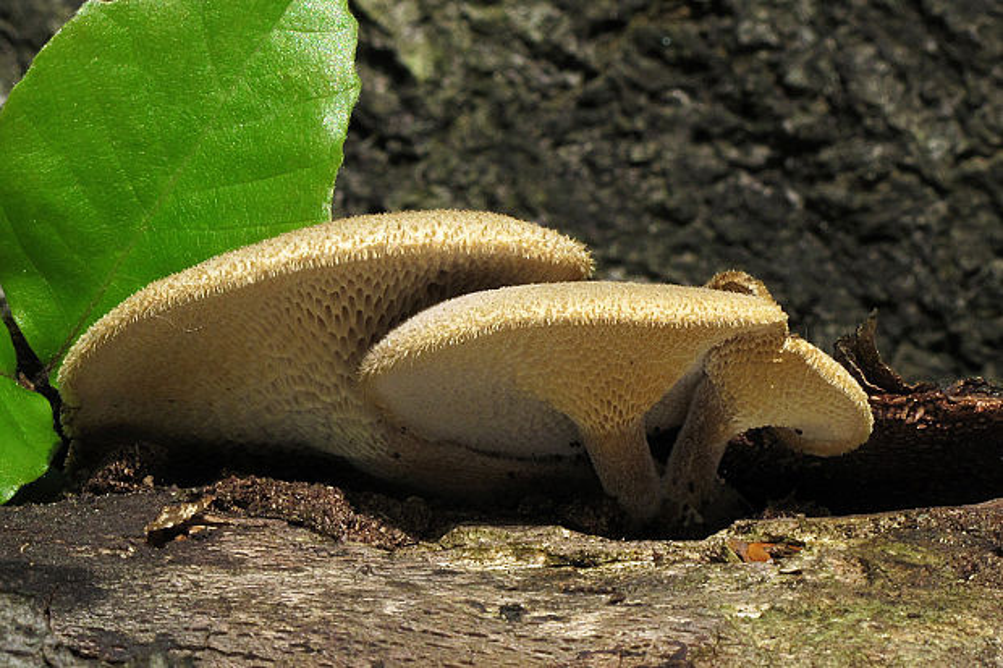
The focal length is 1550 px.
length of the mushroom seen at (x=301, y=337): 1.9 inches
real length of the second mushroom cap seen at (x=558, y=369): 1.4 inches
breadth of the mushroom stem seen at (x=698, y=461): 0.2 inches
